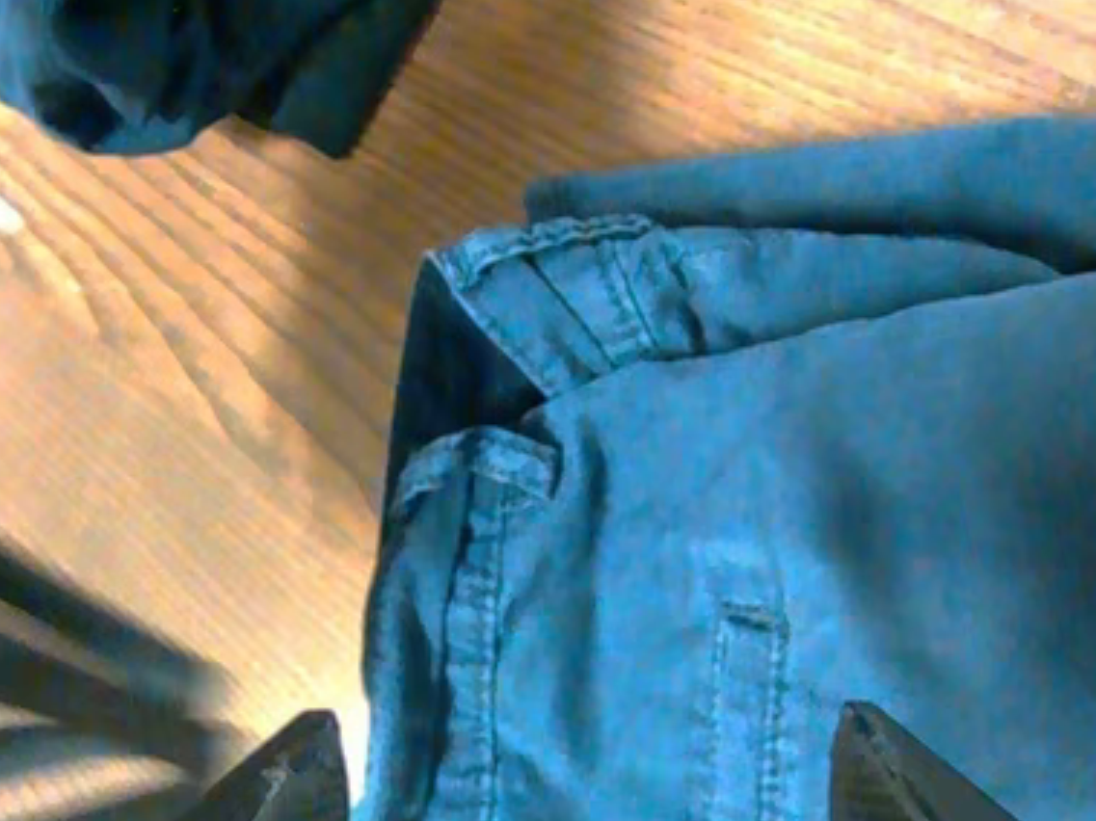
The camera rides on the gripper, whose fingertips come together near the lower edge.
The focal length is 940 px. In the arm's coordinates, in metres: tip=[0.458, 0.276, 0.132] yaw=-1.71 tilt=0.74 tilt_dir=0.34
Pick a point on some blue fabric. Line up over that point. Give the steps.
Blue fabric: pixel (831, 455)
Going straight down, the gripper lands at: (799, 708)
Gap right in the picture ~ 0.011 m
Gap up in the picture ~ 0.053 m
Picture right, in the arm's axes = (cos(yaw), sin(yaw)) = (cos(-1.71), sin(-1.71)) = (-0.139, -0.990)
Picture up, in the arm's axes = (-sin(yaw), cos(yaw)) = (0.990, -0.139)
Move = gap right * picture right + gap up * picture up = 0.011 * (-0.139, -0.990) + 0.053 * (0.990, -0.139) = (0.051, -0.018) m
Target = tip + move = (0.458, 0.276) + (0.051, -0.018) = (0.509, 0.258) m
Length of the move = sqrt(0.051**2 + (-0.018)**2) = 0.054 m
Already lined up (within 0.02 m)? 0.054 >= 0.02, so no
